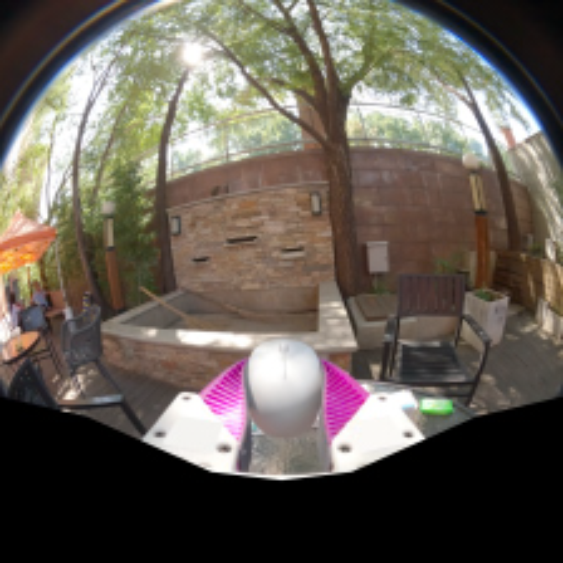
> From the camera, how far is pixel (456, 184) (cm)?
The distance between the lens and pixel (456, 184) is 258.1 centimeters.
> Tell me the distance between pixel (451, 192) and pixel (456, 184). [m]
The segment joining pixel (451, 192) and pixel (456, 184) has a length of 0.228 meters.
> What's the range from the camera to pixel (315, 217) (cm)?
Measured from the camera, pixel (315, 217) is 294.8 centimeters away.
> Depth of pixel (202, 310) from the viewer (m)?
Looking through the camera, pixel (202, 310) is about 3.469 meters away.
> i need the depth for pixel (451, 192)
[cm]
Looking through the camera, pixel (451, 192) is about 264.2 centimeters away.
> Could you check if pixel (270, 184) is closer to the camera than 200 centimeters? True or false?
false
